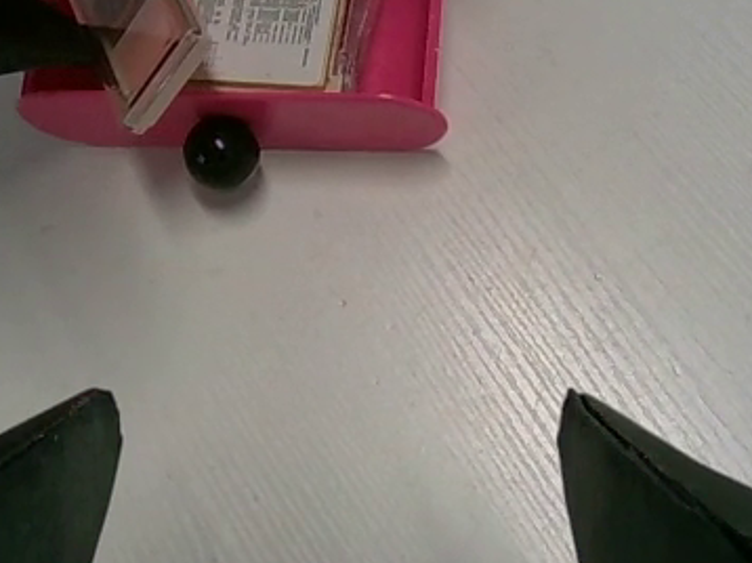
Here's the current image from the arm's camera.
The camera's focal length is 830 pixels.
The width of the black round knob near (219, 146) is 1.1 inches.
